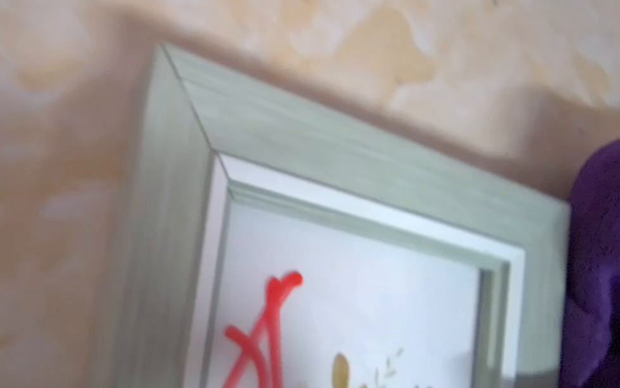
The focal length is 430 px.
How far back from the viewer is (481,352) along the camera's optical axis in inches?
6.12

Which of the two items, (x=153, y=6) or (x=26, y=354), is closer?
(x=26, y=354)

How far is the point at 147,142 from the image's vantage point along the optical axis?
0.090 m

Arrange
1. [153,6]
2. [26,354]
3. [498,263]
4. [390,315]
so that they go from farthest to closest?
[498,263]
[390,315]
[153,6]
[26,354]

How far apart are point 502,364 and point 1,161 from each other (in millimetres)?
156

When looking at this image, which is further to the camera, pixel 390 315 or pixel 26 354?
pixel 390 315

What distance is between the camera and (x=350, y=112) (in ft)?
0.457

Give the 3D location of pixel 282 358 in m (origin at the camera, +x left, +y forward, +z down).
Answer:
(0.007, 0.113, 0.042)

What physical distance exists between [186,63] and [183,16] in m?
0.019

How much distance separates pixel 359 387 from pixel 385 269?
3.4 centimetres

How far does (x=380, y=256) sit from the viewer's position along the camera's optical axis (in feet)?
0.449

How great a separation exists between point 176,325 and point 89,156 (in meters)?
0.041

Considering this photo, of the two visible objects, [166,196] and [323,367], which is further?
[323,367]

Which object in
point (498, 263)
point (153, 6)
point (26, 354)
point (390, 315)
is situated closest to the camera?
point (26, 354)

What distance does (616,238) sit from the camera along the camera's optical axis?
0.169 metres

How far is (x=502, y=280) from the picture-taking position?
15.8 cm

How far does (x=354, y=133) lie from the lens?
0.125m

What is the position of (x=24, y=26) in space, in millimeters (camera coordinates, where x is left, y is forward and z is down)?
(62, 87, -34)

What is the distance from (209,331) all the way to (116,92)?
0.057 metres

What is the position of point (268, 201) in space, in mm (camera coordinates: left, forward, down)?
(11, 112, 2)

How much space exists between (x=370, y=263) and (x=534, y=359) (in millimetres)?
71

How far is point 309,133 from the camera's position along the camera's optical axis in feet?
0.382

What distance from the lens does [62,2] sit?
92mm
